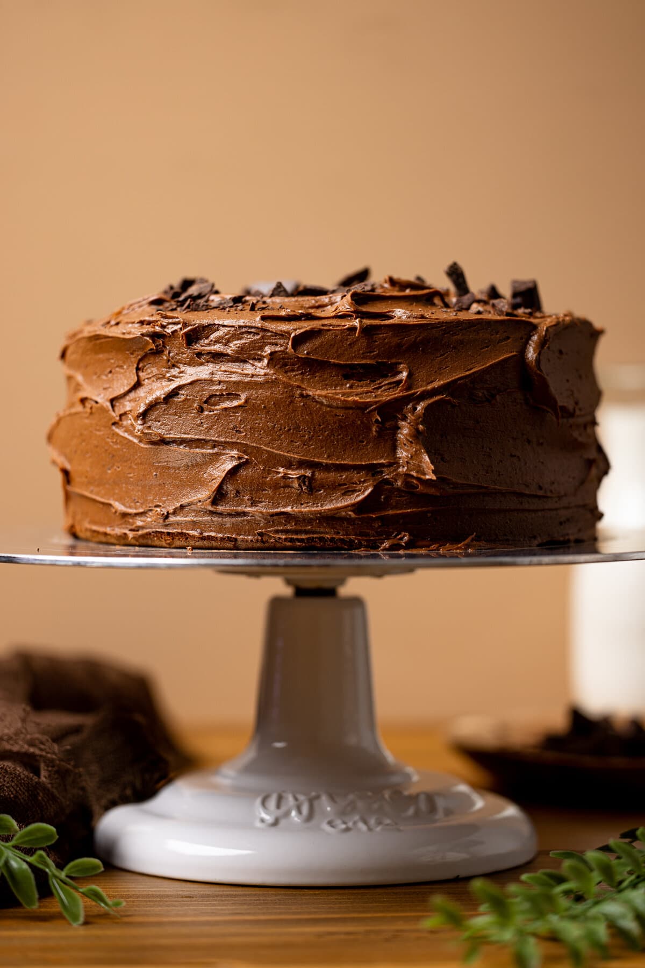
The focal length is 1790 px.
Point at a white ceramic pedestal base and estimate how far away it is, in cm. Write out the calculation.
Pixel: (316, 783)
Edges: (100, 822), (510, 803)
Size in pixels = √((510 − 100)² + (822 − 803)²) = 410 px
Physical size ≈ 17.3 cm
Distance = focal length × physical size / size in pixels = 1790 × 17.3 / 410 = 75.5 cm
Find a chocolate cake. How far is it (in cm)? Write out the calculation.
Pixel: (331, 418)
Edges: (53, 426), (591, 414)
Size in pixels = √((591 − 53)² + (426 − 414)²) = 538 px
Physical size ≈ 21.4 cm
Distance = focal length × physical size / size in pixels = 1790 × 21.4 / 538 = 71.2 cm
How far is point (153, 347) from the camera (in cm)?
72.5
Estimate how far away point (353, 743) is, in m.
0.774
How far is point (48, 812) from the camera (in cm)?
72.1
